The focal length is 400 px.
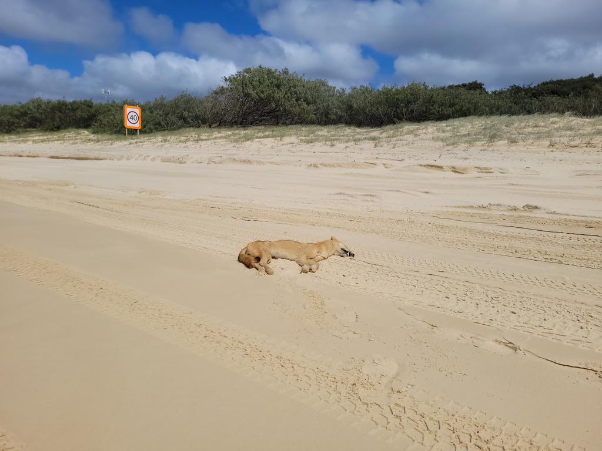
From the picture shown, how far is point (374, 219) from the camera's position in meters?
7.37

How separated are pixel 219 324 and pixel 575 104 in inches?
852

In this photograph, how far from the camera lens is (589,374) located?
9.78 feet

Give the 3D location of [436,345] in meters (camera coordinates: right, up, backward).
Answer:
(1.16, -1.03, -3.42)

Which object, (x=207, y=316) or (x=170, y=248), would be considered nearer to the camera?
(x=207, y=316)

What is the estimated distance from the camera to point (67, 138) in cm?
2917

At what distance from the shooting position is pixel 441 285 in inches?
179

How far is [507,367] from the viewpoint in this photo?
3096 mm

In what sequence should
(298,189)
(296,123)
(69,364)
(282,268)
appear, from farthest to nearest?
(296,123) > (298,189) > (282,268) > (69,364)

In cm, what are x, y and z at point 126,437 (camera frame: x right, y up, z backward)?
(-105, -127, -239)

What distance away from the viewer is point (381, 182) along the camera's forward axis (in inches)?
409

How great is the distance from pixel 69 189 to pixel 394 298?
1080 centimetres

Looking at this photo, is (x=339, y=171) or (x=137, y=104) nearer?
(x=339, y=171)

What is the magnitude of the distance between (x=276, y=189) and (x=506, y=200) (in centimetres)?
532

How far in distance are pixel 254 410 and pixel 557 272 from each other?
4056mm

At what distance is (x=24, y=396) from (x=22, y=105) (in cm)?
4973

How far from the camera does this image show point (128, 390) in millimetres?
2797

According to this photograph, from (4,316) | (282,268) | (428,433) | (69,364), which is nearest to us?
(428,433)

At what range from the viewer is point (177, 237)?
6598 millimetres

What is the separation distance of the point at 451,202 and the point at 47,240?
7.45 metres

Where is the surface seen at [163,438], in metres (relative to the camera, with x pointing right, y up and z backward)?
(-0.83, -1.28, -2.40)

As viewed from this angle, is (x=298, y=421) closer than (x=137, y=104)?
Yes

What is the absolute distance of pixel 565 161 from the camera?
10391mm
